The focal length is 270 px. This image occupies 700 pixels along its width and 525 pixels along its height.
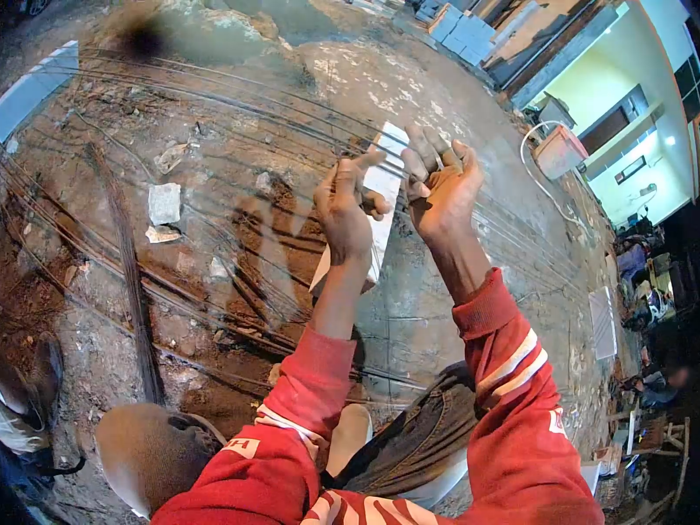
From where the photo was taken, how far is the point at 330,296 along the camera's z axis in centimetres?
29.7

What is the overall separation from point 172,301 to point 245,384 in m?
0.264

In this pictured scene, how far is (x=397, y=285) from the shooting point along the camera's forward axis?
32.69 inches

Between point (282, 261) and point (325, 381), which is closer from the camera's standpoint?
point (325, 381)

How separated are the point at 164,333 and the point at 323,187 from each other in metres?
0.518

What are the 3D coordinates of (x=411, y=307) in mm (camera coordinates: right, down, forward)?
(192, 142, 824)

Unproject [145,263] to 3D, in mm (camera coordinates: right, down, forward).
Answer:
(-518, 8, 538)

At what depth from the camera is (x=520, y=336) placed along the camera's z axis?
262 millimetres

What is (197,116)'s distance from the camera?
0.746m

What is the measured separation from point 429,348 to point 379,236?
0.434m

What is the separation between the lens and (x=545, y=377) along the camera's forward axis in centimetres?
23.7

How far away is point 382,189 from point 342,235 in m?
0.444

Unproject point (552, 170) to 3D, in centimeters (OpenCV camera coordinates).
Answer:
(240.4, -105.6, 236.9)

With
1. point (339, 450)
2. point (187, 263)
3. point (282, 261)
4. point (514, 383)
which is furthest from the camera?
point (282, 261)

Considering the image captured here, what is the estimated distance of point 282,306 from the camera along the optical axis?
672mm

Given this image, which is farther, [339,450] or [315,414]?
[339,450]

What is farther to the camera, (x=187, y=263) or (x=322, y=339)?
(x=187, y=263)

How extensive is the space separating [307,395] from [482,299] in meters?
0.233

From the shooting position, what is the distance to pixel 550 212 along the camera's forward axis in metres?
1.886

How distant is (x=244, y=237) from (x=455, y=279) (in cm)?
57.9

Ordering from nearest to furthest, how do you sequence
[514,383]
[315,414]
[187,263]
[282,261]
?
[514,383] → [315,414] → [187,263] → [282,261]

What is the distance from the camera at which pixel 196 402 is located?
1.569ft

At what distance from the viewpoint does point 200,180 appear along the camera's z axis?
0.687m
